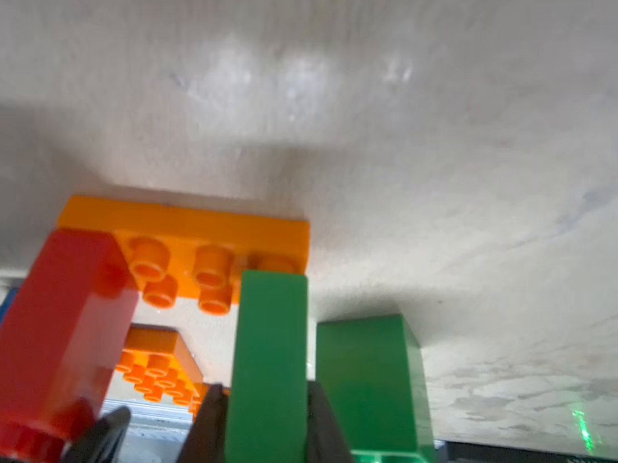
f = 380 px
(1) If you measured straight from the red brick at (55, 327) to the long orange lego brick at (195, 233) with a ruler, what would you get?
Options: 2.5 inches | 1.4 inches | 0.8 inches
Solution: 1.4 inches
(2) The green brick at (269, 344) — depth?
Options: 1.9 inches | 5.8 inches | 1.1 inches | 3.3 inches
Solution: 3.3 inches
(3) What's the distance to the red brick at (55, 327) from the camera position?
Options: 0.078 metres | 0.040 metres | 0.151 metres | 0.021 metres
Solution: 0.078 metres
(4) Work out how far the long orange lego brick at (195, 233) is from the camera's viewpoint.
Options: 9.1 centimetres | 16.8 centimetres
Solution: 9.1 centimetres
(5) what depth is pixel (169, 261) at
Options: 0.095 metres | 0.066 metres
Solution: 0.095 metres
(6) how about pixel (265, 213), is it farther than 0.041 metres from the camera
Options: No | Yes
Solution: Yes
